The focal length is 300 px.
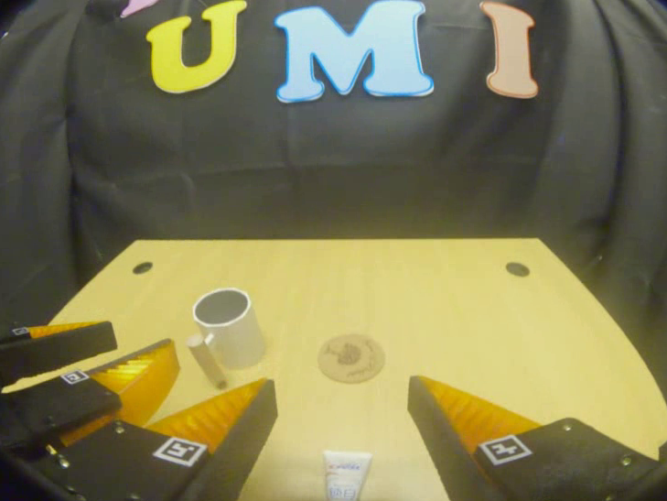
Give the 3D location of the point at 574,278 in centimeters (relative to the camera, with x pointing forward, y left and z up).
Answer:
(50.3, -52.4, -5.8)

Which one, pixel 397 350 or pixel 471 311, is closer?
pixel 397 350

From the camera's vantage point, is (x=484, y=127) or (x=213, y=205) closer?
(x=484, y=127)

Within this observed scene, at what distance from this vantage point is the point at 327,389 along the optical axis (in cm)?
30.8

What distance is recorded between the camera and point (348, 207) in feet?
2.411

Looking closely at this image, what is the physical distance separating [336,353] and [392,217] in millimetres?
463

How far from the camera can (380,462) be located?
0.704 ft

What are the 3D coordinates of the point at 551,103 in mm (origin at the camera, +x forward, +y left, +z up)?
(506, -518, 416)

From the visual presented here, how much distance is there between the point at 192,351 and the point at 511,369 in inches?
14.68

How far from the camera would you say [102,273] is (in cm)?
65.9

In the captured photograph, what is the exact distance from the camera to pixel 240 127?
2.239 ft

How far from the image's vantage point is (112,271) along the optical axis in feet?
2.175

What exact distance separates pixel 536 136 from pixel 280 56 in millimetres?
647

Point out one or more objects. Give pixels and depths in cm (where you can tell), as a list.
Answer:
- toothpaste tube [344, 500]
- cup [229, 329]: 29.7 cm
- coaster [351, 357]: 35.3 cm

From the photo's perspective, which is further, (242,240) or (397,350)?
(242,240)

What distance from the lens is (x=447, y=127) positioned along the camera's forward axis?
0.593 meters

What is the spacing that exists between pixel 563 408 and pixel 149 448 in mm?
405

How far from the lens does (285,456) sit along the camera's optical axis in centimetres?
22.5
